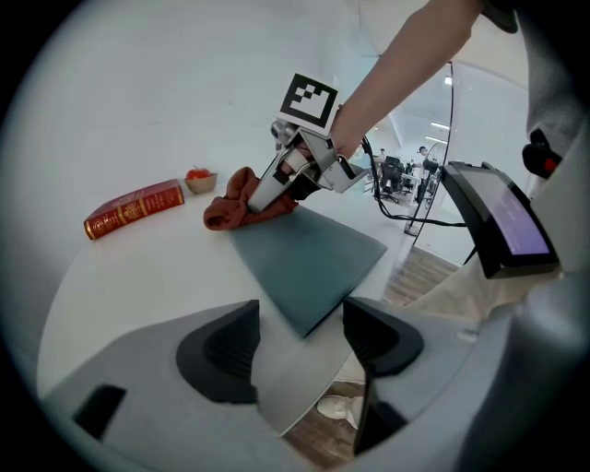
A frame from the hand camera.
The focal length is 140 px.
**Question:** How far is the point at x=320, y=204 from me, looking through this camera? Measure in centimeters.
**Answer:** 33.7 cm

**Question:** Could you estimate how far the point at x=398, y=176 is from the camera? Measure in centimeters.
**Answer:** 323.0 cm

**Question:** For this photo, is the point at x=394, y=254 or the point at x=220, y=194 closer to the camera?
**Answer:** the point at x=394, y=254

**Question:** What depth does the camera see the point at x=178, y=173 at? Measure in centimeters.
**Answer:** 38.0 cm

**Question:** Please report the distance between the lens and the point at x=268, y=229. Measure in centimeters.
**Answer:** 20.7 cm

**Question:** Guess how far the point at x=308, y=240 is from the lens. Measure in centimeters.
**Answer:** 14.4 cm

